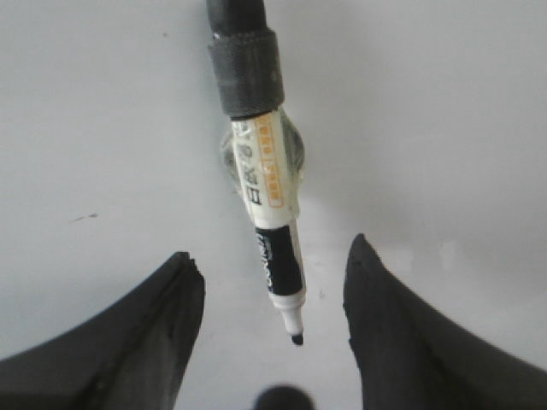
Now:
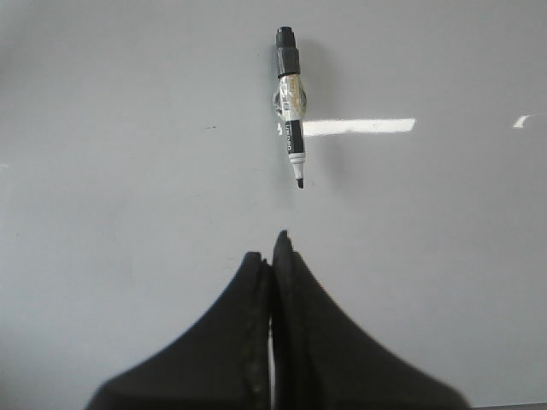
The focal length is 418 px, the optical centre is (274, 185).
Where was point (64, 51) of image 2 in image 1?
out of view
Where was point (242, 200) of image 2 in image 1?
hidden
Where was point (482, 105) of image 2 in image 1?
out of view
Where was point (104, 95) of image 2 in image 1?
out of view
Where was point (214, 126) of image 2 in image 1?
[97, 215]
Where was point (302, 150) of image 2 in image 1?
[297, 288]
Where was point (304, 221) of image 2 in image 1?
[307, 352]
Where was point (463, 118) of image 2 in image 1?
out of view
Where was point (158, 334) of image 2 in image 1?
out of view
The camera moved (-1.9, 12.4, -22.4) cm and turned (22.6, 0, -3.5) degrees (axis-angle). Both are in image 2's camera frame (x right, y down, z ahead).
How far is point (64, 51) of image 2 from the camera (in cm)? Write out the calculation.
In image 1: out of view, so can't triangulate
Depth ≈ 36.2 cm
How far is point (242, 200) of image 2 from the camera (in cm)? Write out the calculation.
In image 1: hidden, so can't triangulate
Depth ≈ 38.0 cm
